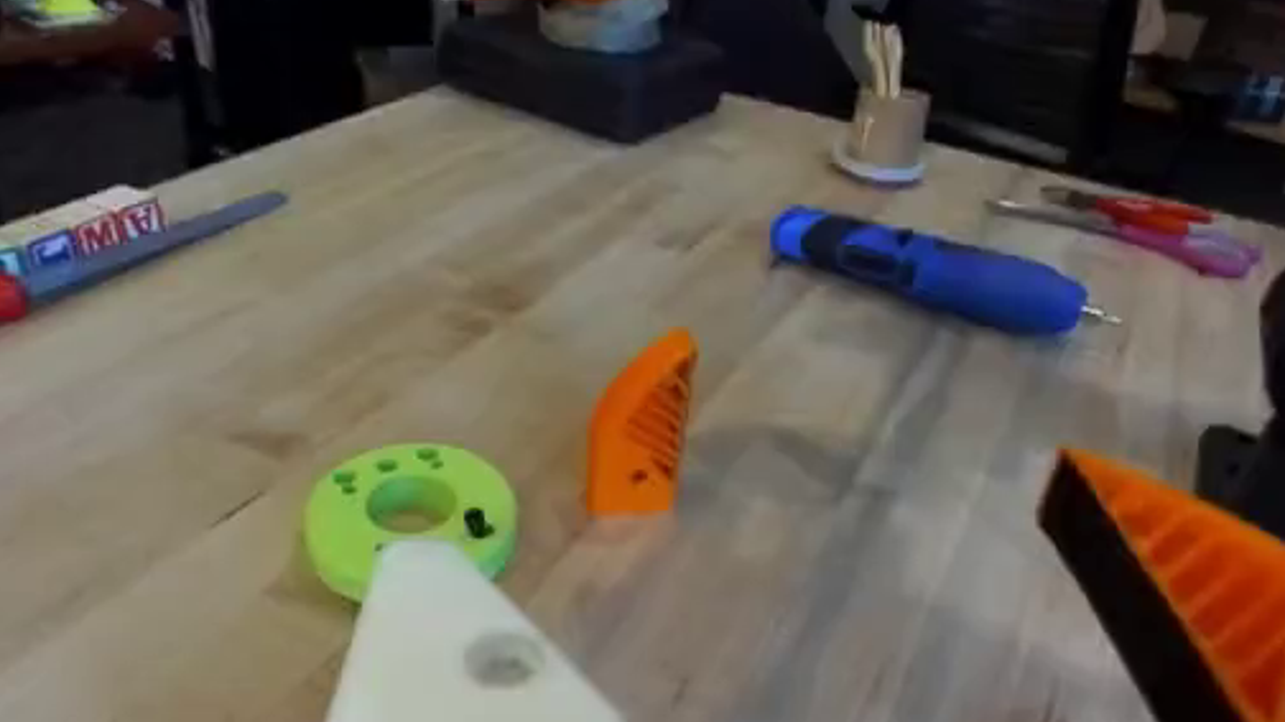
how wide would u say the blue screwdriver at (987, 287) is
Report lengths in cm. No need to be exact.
Around 4 centimeters.
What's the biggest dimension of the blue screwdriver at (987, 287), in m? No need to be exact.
Around 0.24 meters.
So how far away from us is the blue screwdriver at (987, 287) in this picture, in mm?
Around 580 millimeters.
